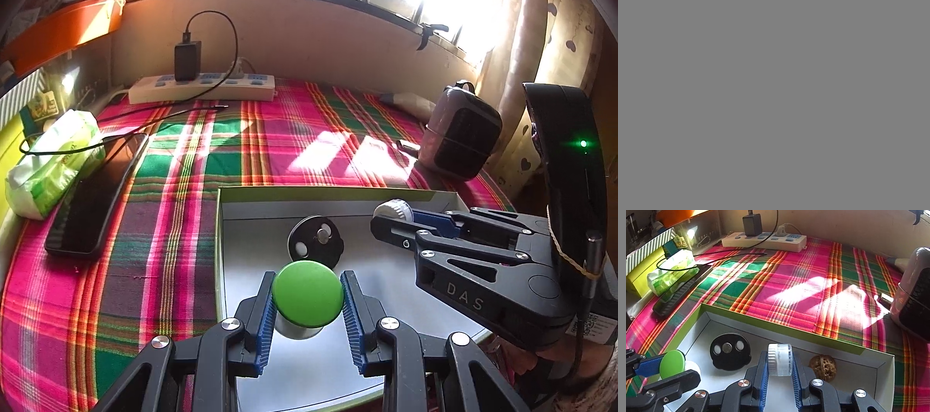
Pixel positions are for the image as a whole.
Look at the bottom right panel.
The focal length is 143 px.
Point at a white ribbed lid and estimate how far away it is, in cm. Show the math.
Location: (780, 359)
Edges: (780, 343), (780, 376)
Apparent size = 376 - 343 = 33 px
Physical size ≈ 2.6 cm
Distance from the camera = focal length * physical size / apparent size = 143 * 2.6 / 33 = 11.3 cm
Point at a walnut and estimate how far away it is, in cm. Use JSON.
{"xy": [822, 367], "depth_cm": 12.3}
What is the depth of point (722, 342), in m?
0.145
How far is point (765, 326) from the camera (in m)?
0.151
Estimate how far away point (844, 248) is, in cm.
34.4
